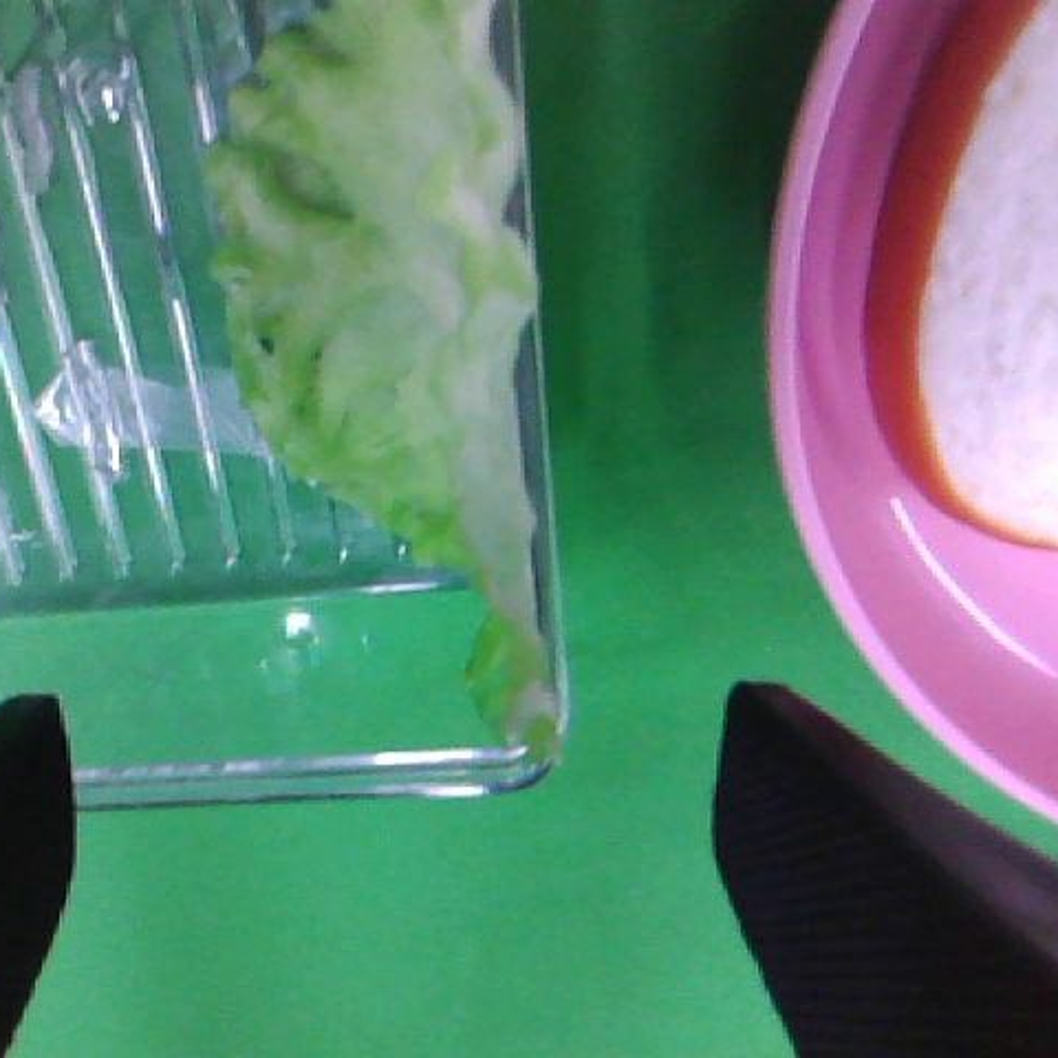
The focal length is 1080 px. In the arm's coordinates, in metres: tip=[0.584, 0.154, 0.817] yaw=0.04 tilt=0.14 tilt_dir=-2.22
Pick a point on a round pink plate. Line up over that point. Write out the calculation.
Round pink plate: at (979, 627)
Where the gripper would land: (421, 471)
Offset right in the image ≈ 0.092 m
Offset up in the image ≈ -0.017 m
Image right, in the arm's axes = (cos(yaw), sin(yaw)) = (cos(0.04), sin(0.04)) = (0.999, 0.040)
Image up, in the arm's axes = (-sin(yaw), cos(yaw)) = (-0.040, 0.999)
Move = offset right × image right + offset up × image up = 0.092 × (0.999, 0.040) + (-0.017) × (-0.040, 0.999) = (0.093, -0.013) m
Goal = tip + move = (0.584, 0.154) + (0.093, -0.013) = (0.677, 0.141) m
Length of the move = √(0.093² + (-0.013)²) = 0.094 m
Lined up already (within 0.02 m)? 0.094 ≥ 0.02, so no
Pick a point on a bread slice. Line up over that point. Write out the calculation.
Bread slice: at (984, 281)
Where the gripper would land: (421, 471)
Offset right in the image ≈ 0.077 m
Offset up in the image ≈ 0.042 m
Image right, in the arm's axes = (cos(yaw), sin(yaw)) = (cos(0.04), sin(0.04)) = (0.999, 0.040)
Image up, in the arm's axes = (-sin(yaw), cos(yaw)) = (-0.040, 0.999)
Move = offset right × image right + offset up × image up = 0.077 × (0.999, 0.040) + 0.042 × (-0.040, 0.999) = (0.075, 0.045) m
Goal = tip + move = (0.584, 0.154) + (0.075, 0.045) = (0.659, 0.199) m
Length of the move = √(0.075² + 0.045²) = 0.087 m
Lined up already (within 0.02 m)? 0.087 ≥ 0.02, so no
